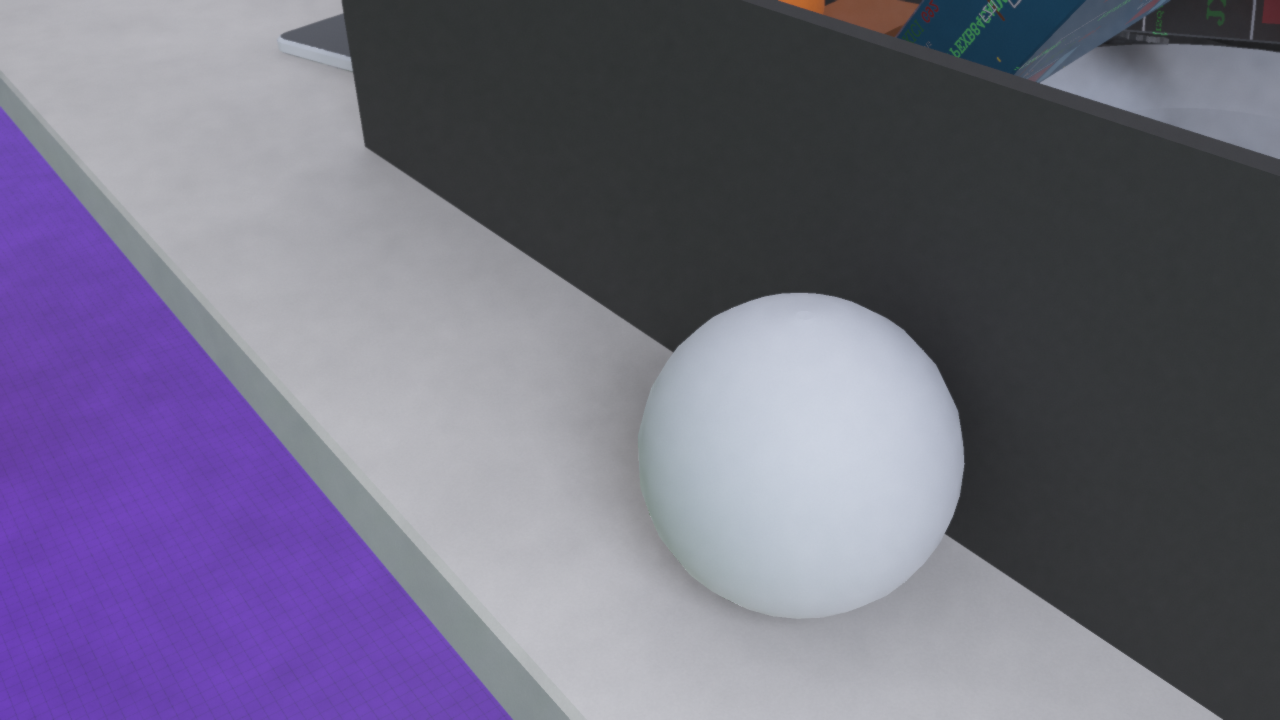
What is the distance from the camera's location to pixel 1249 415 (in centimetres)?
23.2

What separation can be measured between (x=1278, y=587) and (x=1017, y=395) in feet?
0.217

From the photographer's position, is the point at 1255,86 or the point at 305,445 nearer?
the point at 305,445

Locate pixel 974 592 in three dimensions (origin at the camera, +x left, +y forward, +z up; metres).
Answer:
(-0.081, 0.298, -0.057)

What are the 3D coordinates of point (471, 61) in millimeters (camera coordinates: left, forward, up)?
(60, 438, 107)

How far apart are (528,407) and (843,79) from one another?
0.141 meters

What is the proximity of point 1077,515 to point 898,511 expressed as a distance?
0.168 ft

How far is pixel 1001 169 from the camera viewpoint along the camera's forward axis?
10.25 inches

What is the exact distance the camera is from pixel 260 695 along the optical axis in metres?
1.112

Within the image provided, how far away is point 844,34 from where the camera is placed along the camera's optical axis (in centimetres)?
28.4

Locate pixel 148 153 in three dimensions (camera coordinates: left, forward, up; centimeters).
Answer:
(22.0, 55.0, 9.3)

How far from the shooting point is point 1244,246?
221mm

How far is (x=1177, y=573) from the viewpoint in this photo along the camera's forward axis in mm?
259

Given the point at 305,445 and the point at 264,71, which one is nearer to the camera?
the point at 305,445

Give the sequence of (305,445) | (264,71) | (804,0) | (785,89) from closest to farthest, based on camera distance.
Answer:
(785,89)
(305,445)
(804,0)
(264,71)

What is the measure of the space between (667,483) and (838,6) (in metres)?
0.362

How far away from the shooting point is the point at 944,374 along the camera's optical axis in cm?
29.6

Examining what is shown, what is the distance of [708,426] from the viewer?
0.257 m

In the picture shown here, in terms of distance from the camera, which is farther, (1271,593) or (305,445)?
(305,445)

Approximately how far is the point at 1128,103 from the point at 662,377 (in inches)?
14.07

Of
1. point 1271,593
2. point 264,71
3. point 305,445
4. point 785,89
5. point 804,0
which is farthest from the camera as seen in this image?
point 264,71

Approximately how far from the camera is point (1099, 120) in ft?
0.777
